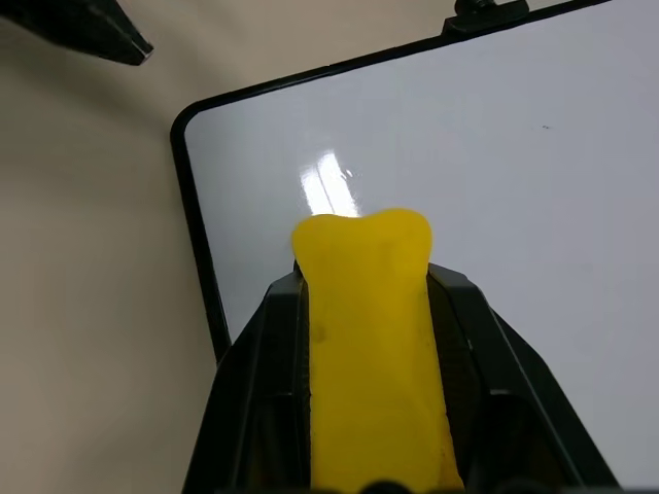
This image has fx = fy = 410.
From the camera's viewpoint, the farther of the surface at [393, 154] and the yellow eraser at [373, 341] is the surface at [393, 154].
